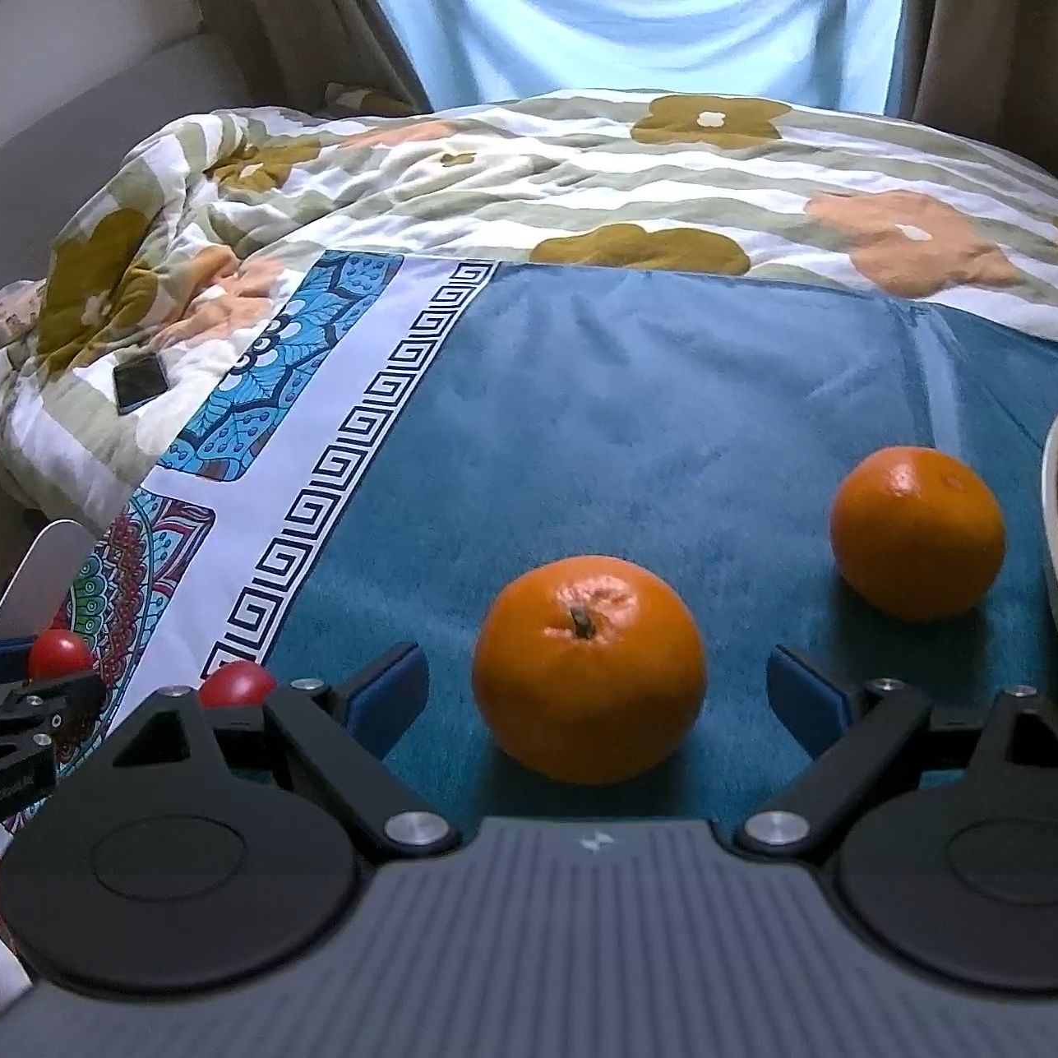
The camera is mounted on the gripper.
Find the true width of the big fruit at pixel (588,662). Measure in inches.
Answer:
The real-world width of the big fruit at pixel (588,662) is close to 2.4 in.
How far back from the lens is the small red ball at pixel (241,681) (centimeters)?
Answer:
The camera sees the small red ball at pixel (241,681) at a depth of 17.0 cm.
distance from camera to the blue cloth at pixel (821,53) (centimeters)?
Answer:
Looking through the camera, the blue cloth at pixel (821,53) is about 112.0 cm away.
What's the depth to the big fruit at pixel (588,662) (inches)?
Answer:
From where the picture was taken, the big fruit at pixel (588,662) is about 5.5 in away.
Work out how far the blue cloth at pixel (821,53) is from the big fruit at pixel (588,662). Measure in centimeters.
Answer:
The distance separating the blue cloth at pixel (821,53) and the big fruit at pixel (588,662) is roughly 160.4 cm.
